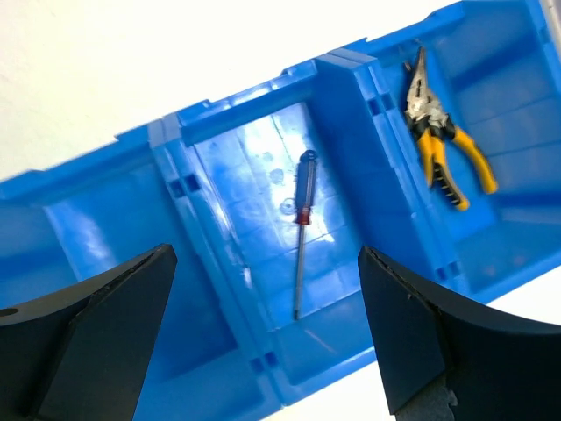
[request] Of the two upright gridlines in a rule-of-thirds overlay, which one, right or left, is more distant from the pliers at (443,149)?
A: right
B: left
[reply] B
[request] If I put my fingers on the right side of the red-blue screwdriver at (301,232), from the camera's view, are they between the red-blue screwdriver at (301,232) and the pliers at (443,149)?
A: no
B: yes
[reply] B
